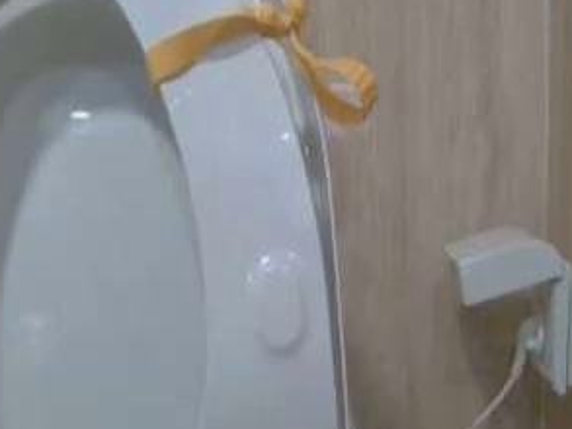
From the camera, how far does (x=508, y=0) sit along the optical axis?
25.74 inches

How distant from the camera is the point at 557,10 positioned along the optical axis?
652mm

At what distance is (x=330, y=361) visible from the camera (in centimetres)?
36.0

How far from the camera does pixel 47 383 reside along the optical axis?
0.455 m

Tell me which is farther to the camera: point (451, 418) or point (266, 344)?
point (451, 418)

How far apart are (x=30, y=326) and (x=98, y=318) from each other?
0.046 meters

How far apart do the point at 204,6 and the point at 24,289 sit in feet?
0.641

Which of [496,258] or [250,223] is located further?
[496,258]

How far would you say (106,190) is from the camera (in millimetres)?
467

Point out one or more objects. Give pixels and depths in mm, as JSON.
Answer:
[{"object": "lid", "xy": [67, 291], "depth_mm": 462}]

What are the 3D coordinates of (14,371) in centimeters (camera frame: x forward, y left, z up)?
(45.7, 18.5, -8.2)

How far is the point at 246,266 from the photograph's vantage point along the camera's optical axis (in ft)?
1.237

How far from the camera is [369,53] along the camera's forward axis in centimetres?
66.2

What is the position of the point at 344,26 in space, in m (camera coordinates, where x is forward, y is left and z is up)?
(0.662, -0.063, 0.147)

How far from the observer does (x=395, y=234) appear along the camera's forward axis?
65.0 centimetres

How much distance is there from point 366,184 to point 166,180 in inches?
9.94

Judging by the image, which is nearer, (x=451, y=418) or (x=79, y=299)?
(x=79, y=299)

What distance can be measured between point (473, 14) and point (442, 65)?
0.053 meters
